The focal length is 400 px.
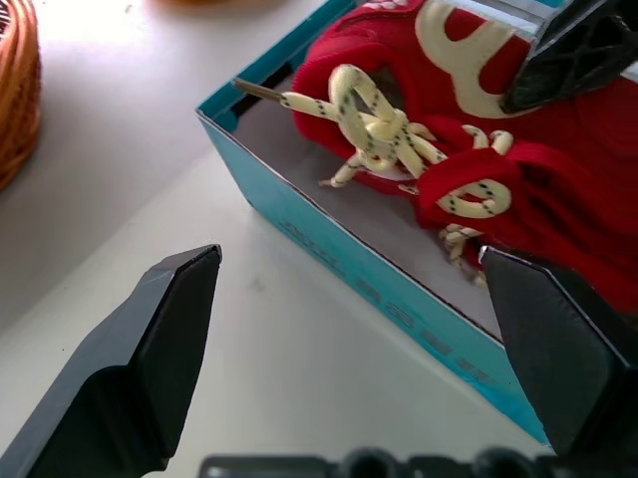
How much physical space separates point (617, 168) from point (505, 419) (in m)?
0.124

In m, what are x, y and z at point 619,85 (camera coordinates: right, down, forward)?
(0.112, -0.058, 0.144)

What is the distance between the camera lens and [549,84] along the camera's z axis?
0.146m

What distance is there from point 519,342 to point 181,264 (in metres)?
0.075

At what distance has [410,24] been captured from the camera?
6.06 inches

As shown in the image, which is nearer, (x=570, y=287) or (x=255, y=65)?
(x=570, y=287)

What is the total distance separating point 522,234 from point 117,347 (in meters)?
0.150

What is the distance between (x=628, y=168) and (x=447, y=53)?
0.082 meters

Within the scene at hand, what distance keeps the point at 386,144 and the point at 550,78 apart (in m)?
0.067

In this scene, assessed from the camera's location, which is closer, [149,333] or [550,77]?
[149,333]

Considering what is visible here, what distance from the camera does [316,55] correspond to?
0.169 metres

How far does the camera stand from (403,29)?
0.155 metres

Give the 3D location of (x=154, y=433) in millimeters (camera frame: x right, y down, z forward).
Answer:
(-28, 33, 66)

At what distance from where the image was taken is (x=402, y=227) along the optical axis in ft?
0.732

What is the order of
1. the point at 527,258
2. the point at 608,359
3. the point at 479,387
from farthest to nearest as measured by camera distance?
the point at 479,387
the point at 527,258
the point at 608,359

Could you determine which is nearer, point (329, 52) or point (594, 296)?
point (594, 296)

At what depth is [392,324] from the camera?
0.703 feet

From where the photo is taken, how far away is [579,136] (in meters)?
0.154

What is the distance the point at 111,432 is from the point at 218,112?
0.168 meters

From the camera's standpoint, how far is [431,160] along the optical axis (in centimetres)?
14.5

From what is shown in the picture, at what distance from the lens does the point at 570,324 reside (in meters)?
0.068

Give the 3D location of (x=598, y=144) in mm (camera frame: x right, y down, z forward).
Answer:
(109, -37, 150)

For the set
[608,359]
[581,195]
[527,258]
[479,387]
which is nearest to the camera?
[608,359]
